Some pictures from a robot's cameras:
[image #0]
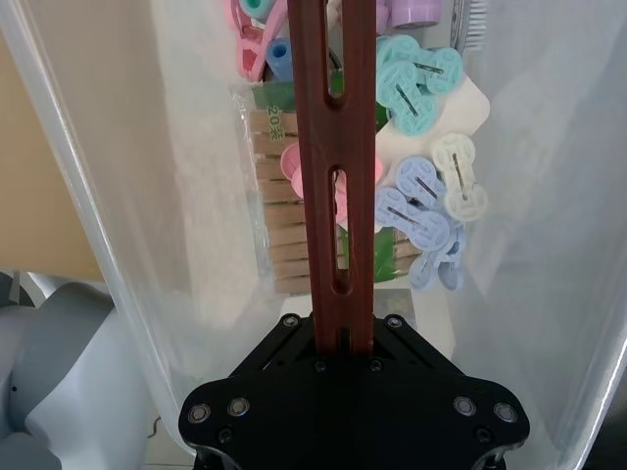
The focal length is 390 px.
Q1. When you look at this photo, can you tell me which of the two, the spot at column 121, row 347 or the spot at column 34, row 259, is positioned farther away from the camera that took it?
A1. The spot at column 121, row 347, by depth.

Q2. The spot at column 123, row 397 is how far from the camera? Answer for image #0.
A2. The spot at column 123, row 397 sits about 59.1 cm away.

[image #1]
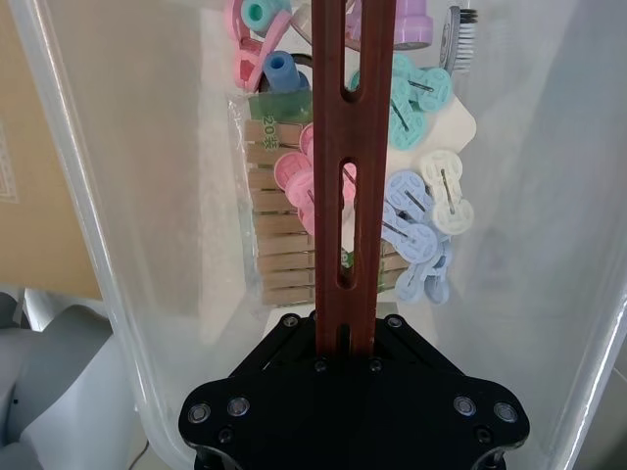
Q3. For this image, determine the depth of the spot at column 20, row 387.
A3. Roughly 48.7 cm.

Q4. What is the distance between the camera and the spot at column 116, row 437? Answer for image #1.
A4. Roughly 63.4 cm from the viewpoint.

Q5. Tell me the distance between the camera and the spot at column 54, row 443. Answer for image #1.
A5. Maybe 50.8 cm.

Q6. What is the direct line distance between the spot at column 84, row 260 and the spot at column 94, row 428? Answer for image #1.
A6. Close to 26.2 cm.

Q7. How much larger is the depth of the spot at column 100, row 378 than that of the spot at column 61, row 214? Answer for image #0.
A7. It's 10.8 cm farther away.

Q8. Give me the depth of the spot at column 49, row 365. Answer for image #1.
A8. The depth is 50.6 cm.

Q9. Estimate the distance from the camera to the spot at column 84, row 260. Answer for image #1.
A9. Looks like 49.2 cm.

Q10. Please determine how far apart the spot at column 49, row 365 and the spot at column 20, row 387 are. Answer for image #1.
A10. Around 3.7 cm.

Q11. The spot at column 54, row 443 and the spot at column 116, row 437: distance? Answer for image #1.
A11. Estimated: 14.0 cm.

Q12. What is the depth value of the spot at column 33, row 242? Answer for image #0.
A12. Close to 44.8 cm.

